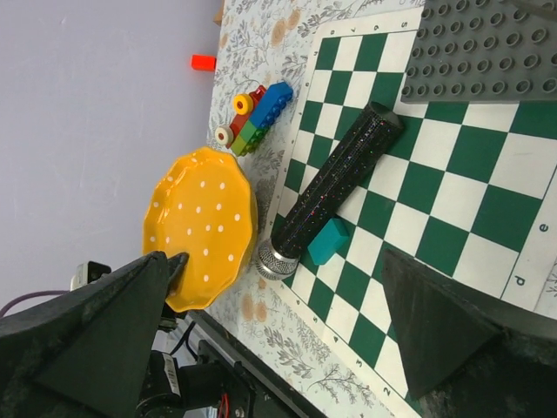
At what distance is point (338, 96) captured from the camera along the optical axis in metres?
0.419

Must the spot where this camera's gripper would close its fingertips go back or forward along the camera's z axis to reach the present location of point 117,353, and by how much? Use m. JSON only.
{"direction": "back", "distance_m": 0.048}

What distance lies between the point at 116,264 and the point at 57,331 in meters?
0.773

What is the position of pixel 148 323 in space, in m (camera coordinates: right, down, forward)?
(-0.044, 0.039, 0.126)

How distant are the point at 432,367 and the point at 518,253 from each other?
0.185 metres

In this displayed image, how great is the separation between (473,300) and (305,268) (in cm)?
34.5

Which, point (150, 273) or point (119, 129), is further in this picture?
point (119, 129)

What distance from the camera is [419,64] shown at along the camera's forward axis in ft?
1.041

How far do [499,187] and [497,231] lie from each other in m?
0.030

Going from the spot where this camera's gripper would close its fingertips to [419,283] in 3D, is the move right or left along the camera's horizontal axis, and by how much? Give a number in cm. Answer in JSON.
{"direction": "right", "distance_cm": 4.3}

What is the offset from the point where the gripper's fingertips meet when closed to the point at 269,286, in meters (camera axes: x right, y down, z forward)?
(-0.010, 0.082, 0.350)

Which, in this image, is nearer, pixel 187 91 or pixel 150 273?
pixel 150 273

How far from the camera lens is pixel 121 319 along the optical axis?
0.344 feet

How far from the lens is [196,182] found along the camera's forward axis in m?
0.482

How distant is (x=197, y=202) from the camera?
47.5 cm

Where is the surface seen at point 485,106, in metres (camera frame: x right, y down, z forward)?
(0.151, -0.075, 0.274)

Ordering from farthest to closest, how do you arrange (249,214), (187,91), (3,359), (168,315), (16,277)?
(187,91) > (16,277) > (168,315) > (249,214) > (3,359)

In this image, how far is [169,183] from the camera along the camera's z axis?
0.504 metres

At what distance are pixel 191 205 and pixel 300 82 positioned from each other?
211mm

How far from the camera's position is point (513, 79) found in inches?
9.83

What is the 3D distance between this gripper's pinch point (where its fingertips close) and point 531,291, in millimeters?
186

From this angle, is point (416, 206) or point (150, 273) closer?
point (150, 273)

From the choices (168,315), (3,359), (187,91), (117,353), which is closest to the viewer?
(3,359)

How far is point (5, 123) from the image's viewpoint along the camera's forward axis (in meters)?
0.663

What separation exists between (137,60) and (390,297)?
0.787 metres

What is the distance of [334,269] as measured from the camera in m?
0.394

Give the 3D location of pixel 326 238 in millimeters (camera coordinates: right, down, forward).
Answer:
(50, 30, 391)
